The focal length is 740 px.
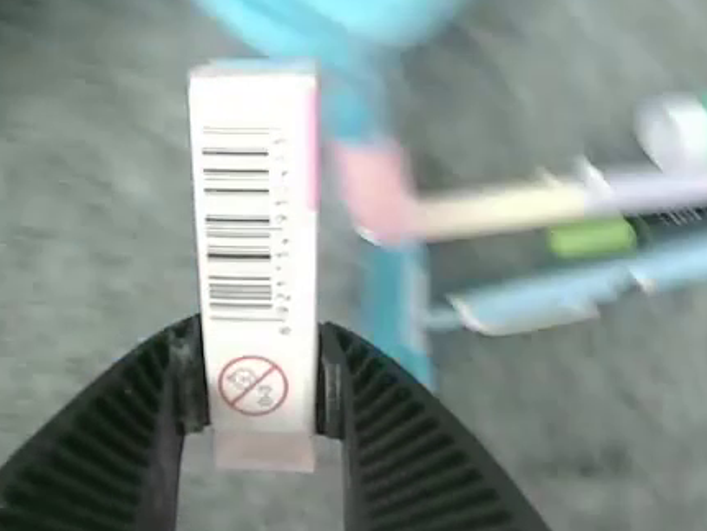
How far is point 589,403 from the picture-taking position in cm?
26.5

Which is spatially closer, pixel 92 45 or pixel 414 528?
pixel 414 528

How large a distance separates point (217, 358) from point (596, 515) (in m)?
0.200

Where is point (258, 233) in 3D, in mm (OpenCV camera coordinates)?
(-14, -5, 111)

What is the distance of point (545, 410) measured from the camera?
262 mm

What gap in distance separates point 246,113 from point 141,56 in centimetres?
12.7

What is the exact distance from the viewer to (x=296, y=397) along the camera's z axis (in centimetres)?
12.2

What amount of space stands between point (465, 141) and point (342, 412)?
0.145m

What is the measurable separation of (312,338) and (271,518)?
0.148 meters

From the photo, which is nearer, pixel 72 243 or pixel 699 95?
pixel 72 243

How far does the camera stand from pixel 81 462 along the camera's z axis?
0.092 m

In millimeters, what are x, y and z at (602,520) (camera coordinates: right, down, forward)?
(88, 90, 272)

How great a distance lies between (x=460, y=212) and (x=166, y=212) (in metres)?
0.093

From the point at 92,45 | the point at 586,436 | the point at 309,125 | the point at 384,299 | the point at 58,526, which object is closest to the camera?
the point at 58,526

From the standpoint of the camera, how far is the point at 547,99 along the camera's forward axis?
243 millimetres

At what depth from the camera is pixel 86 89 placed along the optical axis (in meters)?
0.212

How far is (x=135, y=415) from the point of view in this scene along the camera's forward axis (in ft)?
0.344

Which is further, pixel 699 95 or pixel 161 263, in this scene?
pixel 699 95

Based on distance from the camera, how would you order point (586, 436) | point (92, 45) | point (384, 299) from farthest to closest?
point (586, 436)
point (384, 299)
point (92, 45)

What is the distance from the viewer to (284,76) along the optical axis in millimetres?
103

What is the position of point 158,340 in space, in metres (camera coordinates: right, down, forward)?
(-0.032, 0.012, 0.120)

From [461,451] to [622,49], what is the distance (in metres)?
0.190

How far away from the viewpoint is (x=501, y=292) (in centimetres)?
25.1
